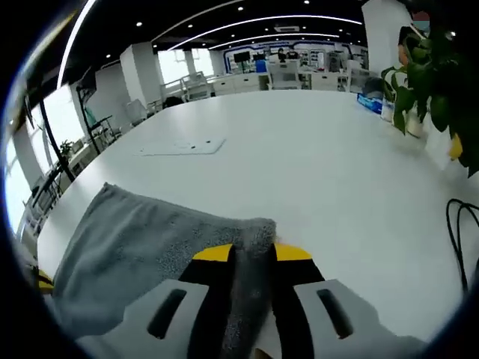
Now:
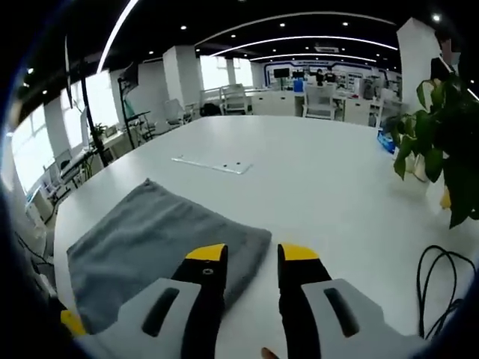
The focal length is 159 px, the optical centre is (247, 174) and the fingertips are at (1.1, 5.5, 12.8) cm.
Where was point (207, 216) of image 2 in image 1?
[177, 216]
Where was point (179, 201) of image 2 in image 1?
[141, 202]
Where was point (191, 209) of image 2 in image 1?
[156, 210]
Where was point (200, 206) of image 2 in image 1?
[167, 202]
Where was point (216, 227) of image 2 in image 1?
[190, 230]
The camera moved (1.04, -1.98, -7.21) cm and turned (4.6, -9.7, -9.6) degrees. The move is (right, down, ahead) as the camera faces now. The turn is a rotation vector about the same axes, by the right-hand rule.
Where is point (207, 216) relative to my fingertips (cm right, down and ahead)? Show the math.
In image 1: (177, 216)
Lens distortion: small
With the camera's turn undone = (177, 216) rotated by (-4.6, 9.7, 9.6) degrees = (199, 217)
Disparity in x = 199 − 207 = -8 px, too small to triangulate
Estimated depth ≈ 26.0 cm
Right of the camera ≈ -6.8 cm
Down from the camera ≈ 7.2 cm
Offset = (right, down, depth) − fingertips = (-6.8, 7.2, 26.0) − (1.1, 5.5, 12.8) = (-7.9, 1.7, 13.2) cm
Would closing now pinch that exact spot? no
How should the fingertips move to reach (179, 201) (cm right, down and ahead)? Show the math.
In image 1: (141, 202)
Lens distortion: too large to triangulate
Estimated depth ≈ 29.9 cm
Right of the camera ≈ -13.9 cm
Down from the camera ≈ 5.5 cm
Offset = (right, down, depth) − fingertips = (-13.9, 5.5, 29.9) − (1.1, 5.5, 12.8) = (-15.0, 0.0, 17.1) cm
Would closing now pinch that exact spot? no
